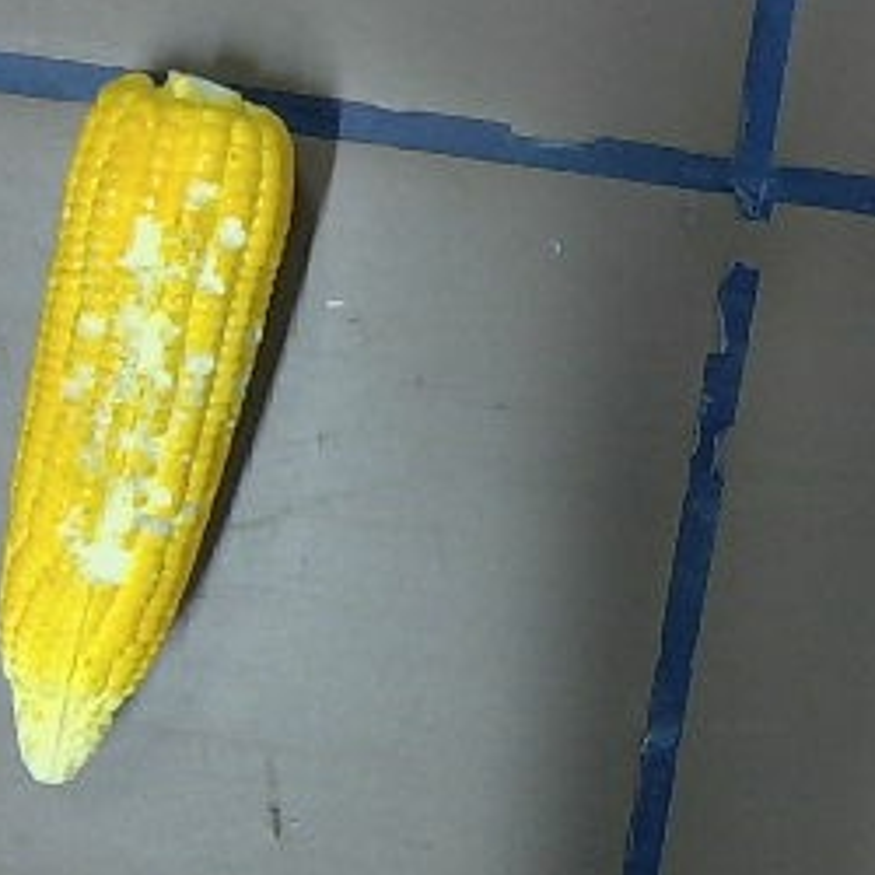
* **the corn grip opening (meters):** 0.046
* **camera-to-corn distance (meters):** 0.360
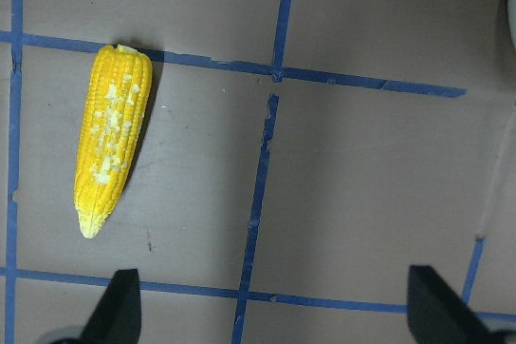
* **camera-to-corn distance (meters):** 0.359
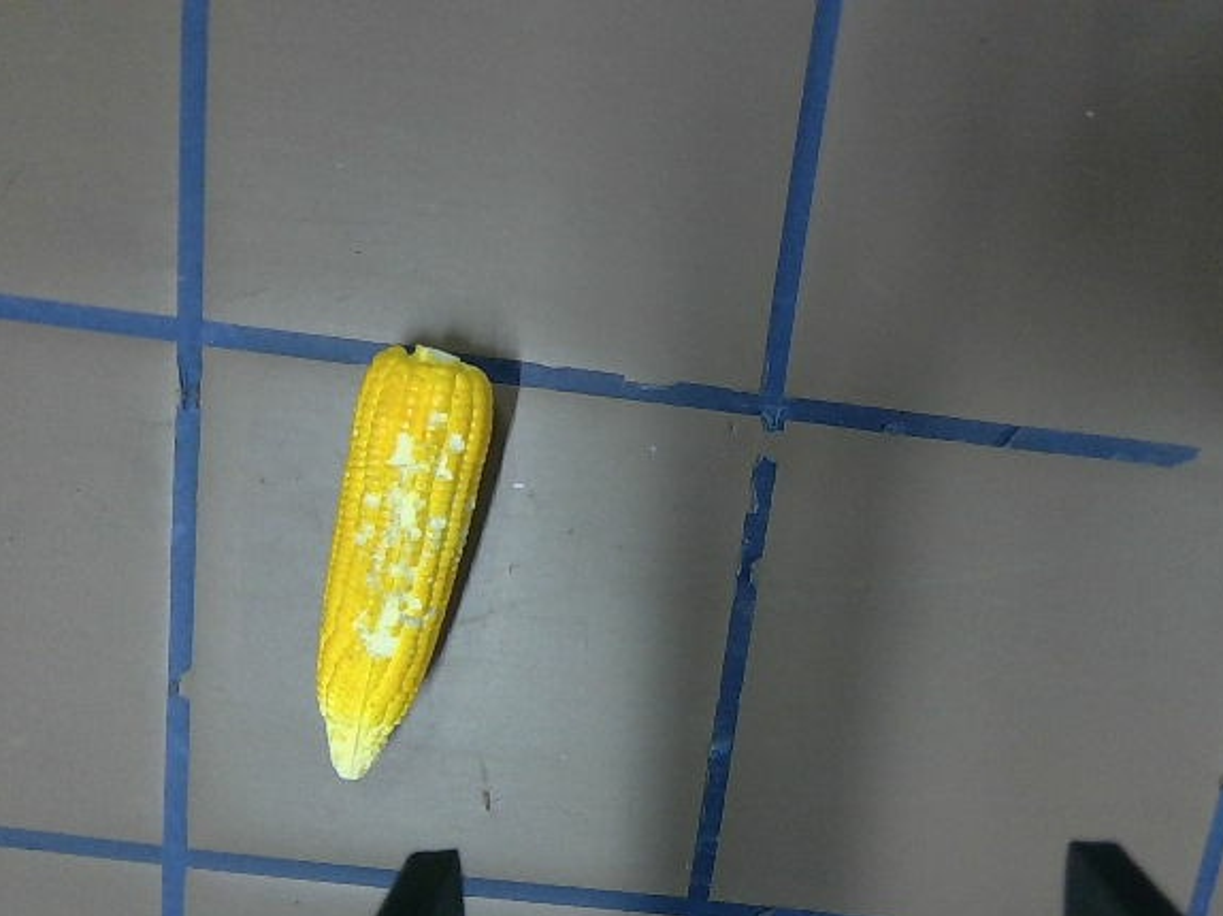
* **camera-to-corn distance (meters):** 0.360
